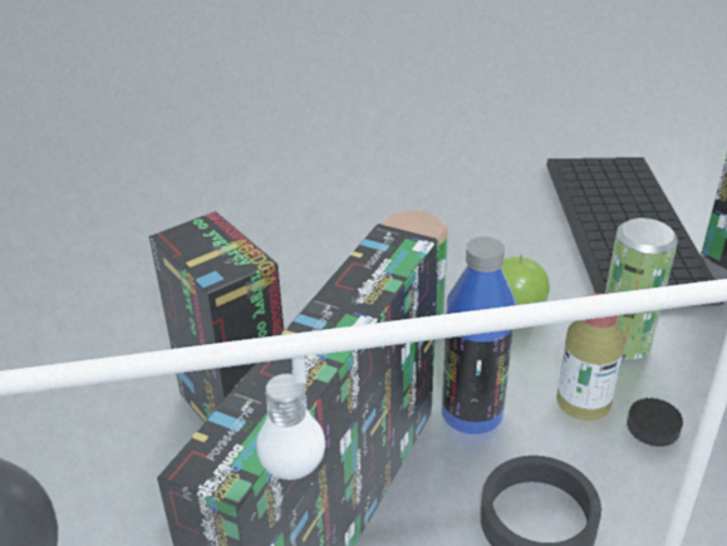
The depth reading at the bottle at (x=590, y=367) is 72 cm.
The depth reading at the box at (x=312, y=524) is 56 cm.
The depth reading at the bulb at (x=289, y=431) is 26 cm.
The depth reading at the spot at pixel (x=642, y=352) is 81 cm.
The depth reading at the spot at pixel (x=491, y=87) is 133 cm.
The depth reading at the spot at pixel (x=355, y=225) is 102 cm.
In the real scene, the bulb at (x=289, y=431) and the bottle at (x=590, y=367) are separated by 51 cm, point to point.
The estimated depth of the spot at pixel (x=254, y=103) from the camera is 129 cm.
